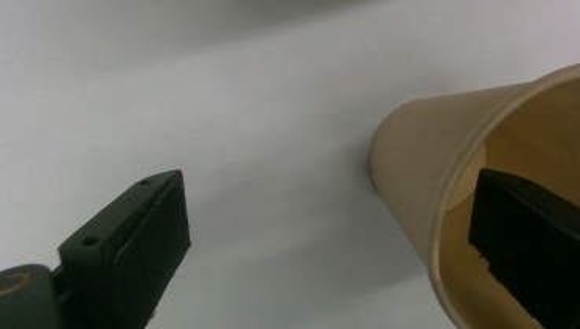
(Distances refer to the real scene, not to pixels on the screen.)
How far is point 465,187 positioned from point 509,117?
0.120ft

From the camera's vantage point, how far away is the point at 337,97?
14.4 cm

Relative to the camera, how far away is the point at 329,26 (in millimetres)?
137

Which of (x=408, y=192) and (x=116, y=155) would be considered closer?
(x=408, y=192)

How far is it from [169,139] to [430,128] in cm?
10.0

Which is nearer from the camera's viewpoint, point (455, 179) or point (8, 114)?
point (455, 179)

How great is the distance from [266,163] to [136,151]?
5.3 centimetres

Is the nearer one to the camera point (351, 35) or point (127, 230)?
point (127, 230)

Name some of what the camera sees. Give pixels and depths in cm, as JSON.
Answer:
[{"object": "cup", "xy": [557, 132], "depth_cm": 11.5}]

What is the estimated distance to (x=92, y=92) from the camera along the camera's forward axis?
134 mm

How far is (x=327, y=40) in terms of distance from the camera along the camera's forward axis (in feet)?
0.453

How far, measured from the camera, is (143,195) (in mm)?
80

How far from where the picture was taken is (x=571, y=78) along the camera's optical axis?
0.070 meters

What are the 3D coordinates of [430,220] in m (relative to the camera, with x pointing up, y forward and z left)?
(-0.012, 0.075, -0.031)

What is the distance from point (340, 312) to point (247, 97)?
11.3cm

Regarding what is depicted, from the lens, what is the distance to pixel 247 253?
0.514 feet

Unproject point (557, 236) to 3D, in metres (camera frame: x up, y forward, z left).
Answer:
(-0.015, 0.069, -0.055)

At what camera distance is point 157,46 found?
13.3cm
